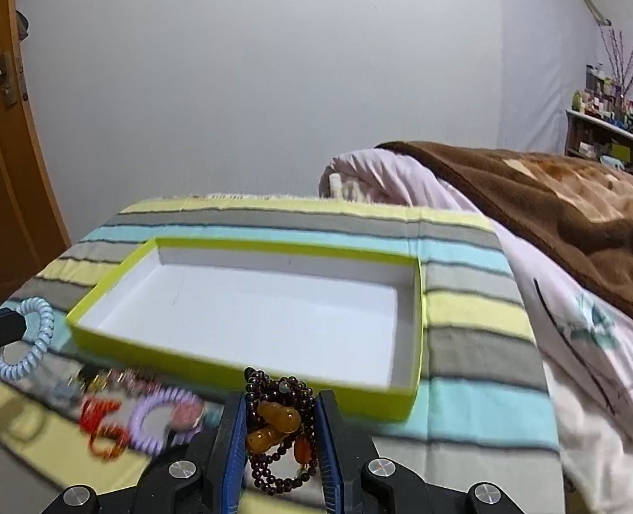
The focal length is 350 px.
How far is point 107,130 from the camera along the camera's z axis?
1.14 meters

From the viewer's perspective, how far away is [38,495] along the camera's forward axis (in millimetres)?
130

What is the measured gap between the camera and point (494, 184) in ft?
2.02

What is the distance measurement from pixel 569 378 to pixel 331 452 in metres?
0.42

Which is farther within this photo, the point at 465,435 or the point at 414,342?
the point at 414,342

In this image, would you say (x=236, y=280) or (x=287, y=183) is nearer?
(x=236, y=280)

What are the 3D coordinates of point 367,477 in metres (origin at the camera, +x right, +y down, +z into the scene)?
(0.013, 0.049, 0.067)

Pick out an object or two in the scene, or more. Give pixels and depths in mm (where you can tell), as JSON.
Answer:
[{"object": "dark bead string", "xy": [280, 433]}, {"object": "box", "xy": [406, 393], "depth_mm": 182}]

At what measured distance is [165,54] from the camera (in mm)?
1072

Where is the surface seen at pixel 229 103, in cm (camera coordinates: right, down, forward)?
(-31.6, -60.5, 124.5)

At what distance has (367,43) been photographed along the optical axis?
1.27 metres

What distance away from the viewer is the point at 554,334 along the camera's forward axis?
362mm

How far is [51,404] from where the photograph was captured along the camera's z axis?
0.652 ft

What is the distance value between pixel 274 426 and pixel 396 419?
0.12m

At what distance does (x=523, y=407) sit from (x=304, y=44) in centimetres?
139.5

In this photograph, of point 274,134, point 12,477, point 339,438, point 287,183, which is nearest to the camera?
point 339,438

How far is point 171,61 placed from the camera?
109.4 cm

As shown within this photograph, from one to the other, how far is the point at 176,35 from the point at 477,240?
1.25 meters
